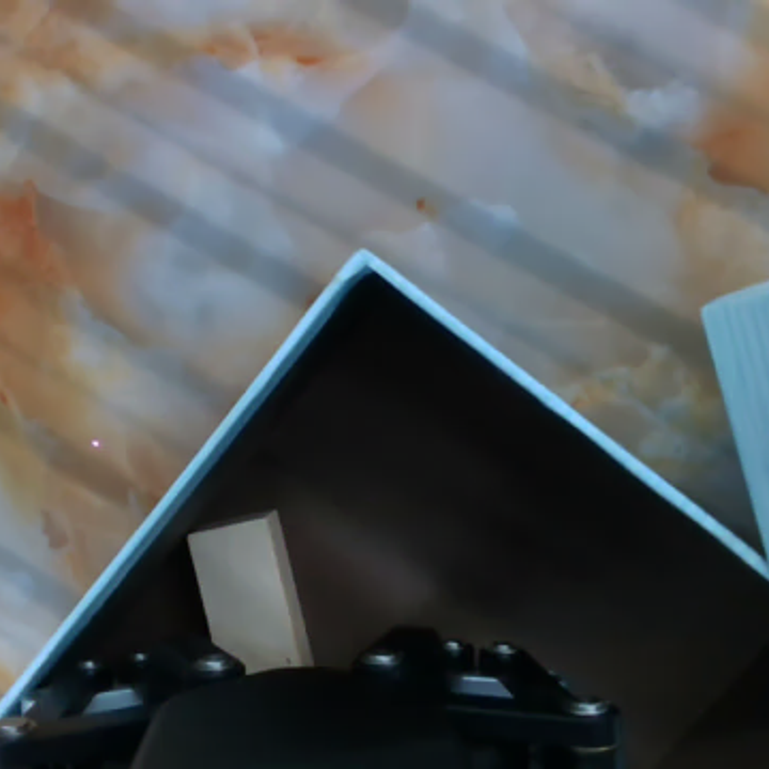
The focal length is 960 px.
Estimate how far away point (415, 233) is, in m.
0.270
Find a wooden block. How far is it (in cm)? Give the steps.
Location: (242, 565)
Edges: (206, 609), (293, 587)
Size in the image = sqrt((293 - 206)^2 + (609 - 587)^2) = 90 px
True size ≈ 2.5 cm
Distance = focal length * true size / size in the image = 960 * 2.5 / 90 = 26.7 cm
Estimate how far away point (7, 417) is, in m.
0.295
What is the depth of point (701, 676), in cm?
26.1
